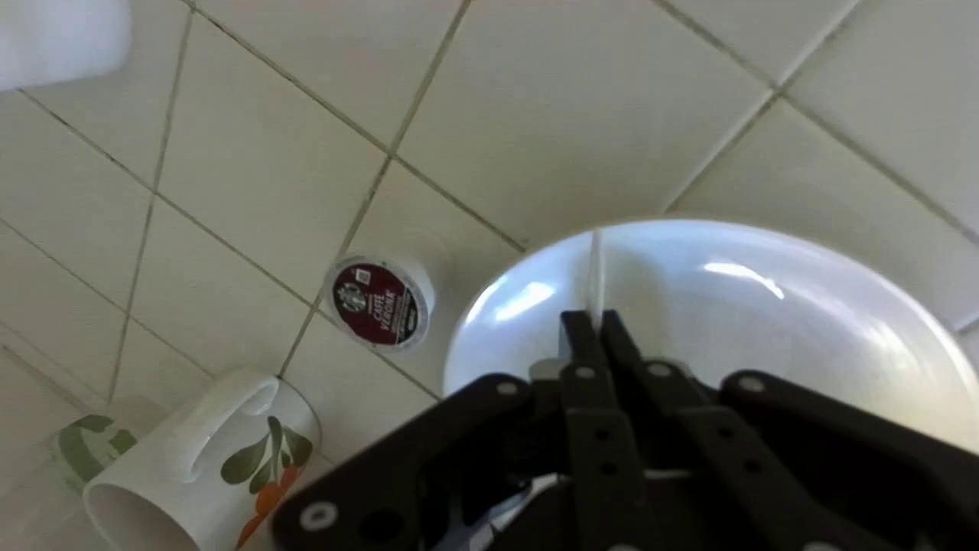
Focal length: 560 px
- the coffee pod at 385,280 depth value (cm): 24
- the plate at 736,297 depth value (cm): 22
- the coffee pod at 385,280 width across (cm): 5
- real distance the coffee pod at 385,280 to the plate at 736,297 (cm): 14
